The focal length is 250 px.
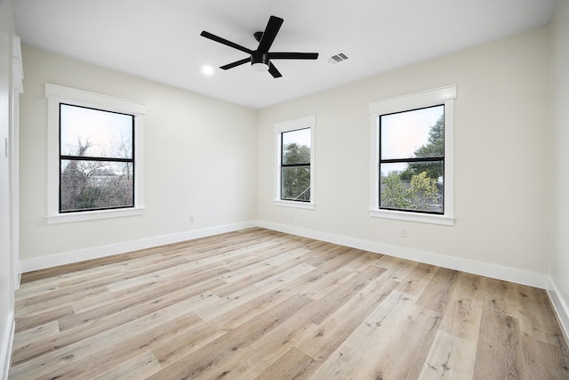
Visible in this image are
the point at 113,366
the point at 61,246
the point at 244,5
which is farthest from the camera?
the point at 61,246

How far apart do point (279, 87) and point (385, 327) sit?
3.77 m

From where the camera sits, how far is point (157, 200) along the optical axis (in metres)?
4.12

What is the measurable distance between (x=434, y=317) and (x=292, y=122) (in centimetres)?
388

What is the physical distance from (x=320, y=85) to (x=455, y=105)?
1994 mm

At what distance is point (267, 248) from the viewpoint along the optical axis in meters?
3.99

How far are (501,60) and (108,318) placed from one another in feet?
15.3

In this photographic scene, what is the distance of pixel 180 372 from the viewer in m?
1.47

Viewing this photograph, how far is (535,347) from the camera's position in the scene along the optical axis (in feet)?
5.62

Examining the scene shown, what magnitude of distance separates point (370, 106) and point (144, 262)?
3919 millimetres

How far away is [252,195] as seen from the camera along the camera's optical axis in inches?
222

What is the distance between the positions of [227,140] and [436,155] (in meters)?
3.69

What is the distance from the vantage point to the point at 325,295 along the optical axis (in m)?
2.47

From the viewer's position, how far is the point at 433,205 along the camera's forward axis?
339 cm

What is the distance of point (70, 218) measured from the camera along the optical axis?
3275 mm

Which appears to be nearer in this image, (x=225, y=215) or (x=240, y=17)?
(x=240, y=17)

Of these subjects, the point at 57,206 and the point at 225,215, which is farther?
the point at 225,215

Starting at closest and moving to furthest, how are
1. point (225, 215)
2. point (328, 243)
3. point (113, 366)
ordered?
point (113, 366) → point (328, 243) → point (225, 215)

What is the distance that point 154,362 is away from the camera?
155 cm

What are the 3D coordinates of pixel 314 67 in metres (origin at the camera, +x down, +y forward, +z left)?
(-1.71, 3.49, -0.42)

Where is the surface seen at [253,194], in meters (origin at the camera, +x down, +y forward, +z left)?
(0.10, 5.68, 0.70)

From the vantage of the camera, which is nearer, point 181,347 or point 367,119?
point 181,347

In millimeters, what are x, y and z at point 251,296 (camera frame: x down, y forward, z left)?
(1030, 2420, 322)
